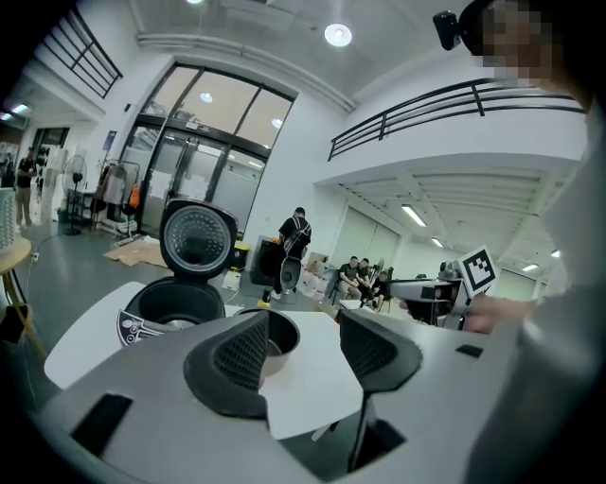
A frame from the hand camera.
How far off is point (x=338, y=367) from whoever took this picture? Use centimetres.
46.4 cm
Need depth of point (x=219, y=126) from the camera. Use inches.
93.0 in
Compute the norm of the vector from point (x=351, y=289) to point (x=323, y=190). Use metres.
2.467 m
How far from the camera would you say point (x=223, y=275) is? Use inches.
92.1 in
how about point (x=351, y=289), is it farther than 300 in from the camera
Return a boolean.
False
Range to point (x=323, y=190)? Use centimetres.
344.1 cm
